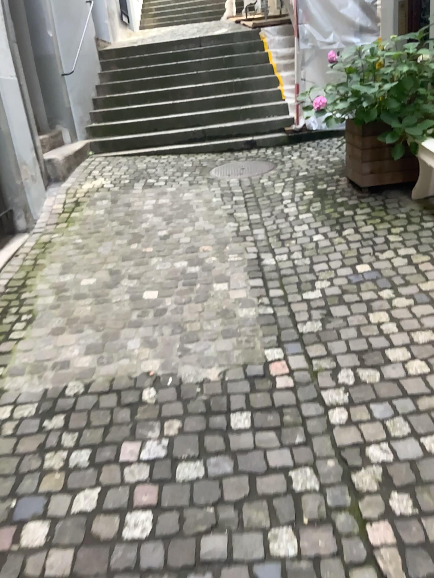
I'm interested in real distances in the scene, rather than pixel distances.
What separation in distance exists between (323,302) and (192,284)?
0.81m

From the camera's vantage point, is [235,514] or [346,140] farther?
[346,140]

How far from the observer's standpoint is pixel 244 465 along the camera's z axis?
174 cm

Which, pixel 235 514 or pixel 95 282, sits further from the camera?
pixel 95 282

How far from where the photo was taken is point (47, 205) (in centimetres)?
462

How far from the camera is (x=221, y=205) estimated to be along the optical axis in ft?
13.8

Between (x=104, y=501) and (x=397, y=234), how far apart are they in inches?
95.1

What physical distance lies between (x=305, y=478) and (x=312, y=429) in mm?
231

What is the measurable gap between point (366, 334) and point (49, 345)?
1.61 metres

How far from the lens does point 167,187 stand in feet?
15.7

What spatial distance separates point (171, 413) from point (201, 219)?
2.25 m

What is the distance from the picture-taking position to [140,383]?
2.19 m

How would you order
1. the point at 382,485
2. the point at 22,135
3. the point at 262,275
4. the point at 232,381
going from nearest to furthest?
the point at 382,485 → the point at 232,381 → the point at 262,275 → the point at 22,135

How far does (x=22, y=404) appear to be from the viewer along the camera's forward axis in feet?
6.99

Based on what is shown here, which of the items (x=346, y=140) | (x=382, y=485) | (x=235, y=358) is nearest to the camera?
(x=382, y=485)

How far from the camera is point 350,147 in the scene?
12.3ft

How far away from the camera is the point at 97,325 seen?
105 inches

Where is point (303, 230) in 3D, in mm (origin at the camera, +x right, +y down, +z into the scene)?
(628, -379, 3504)

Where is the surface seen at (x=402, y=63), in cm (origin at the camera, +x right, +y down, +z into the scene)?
(133, -157, 346)

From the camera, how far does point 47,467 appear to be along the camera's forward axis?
1.80 metres

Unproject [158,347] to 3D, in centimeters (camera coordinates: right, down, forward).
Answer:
(-29, 33, 243)

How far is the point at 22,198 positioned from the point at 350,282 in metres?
2.88

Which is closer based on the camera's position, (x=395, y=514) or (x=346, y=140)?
(x=395, y=514)
